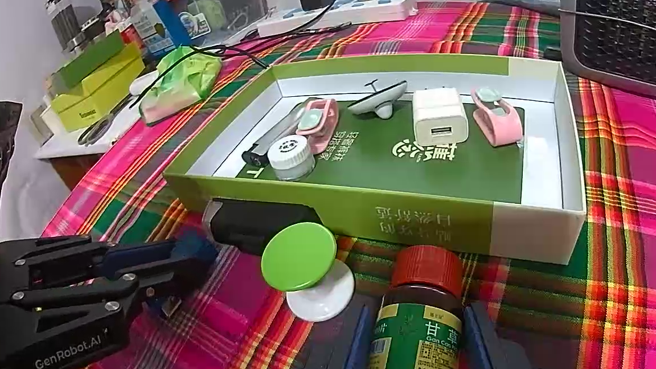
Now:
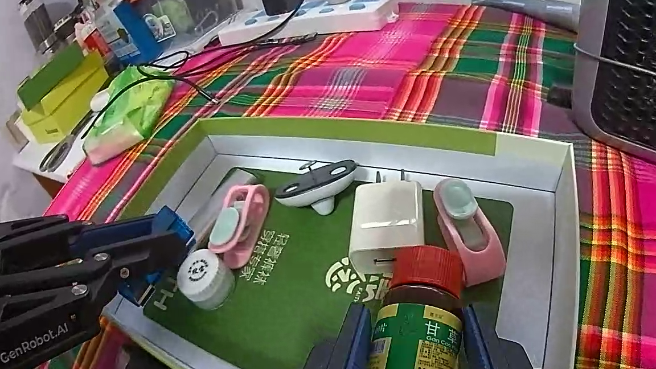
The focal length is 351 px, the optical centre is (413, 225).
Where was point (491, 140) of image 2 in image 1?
[505, 63]
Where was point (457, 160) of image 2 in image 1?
[481, 81]
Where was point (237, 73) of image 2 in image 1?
[284, 52]
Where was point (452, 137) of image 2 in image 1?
[477, 63]
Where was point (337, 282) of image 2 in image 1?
[402, 152]
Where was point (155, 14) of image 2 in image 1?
[191, 12]
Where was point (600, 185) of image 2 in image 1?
[587, 99]
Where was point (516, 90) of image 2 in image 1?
[519, 50]
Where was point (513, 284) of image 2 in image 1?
[531, 147]
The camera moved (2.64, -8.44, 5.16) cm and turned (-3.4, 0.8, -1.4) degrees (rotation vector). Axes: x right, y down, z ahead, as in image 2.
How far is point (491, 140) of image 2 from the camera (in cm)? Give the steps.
Same point in image 1: (505, 63)
Lens distortion: too large to triangulate
Depth ≈ 16.4 cm
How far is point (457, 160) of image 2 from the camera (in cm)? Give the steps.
Same point in image 1: (481, 81)
Lens distortion: too large to triangulate
Depth ≈ 17.9 cm
